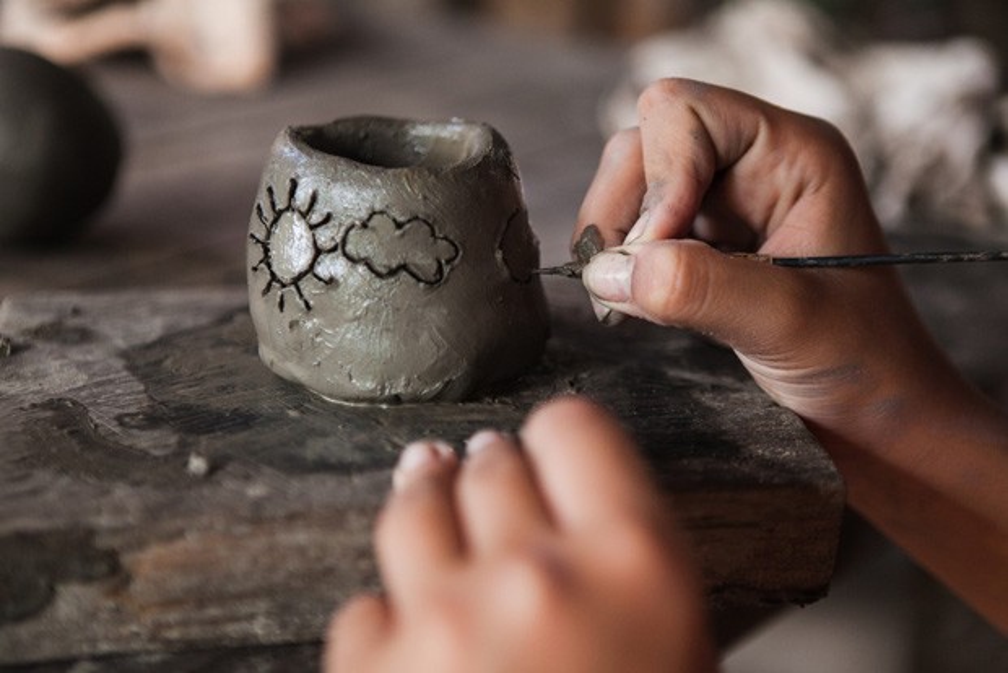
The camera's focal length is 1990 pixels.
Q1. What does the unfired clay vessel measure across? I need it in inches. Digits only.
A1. 3.1

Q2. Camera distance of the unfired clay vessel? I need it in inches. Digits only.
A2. 19.6

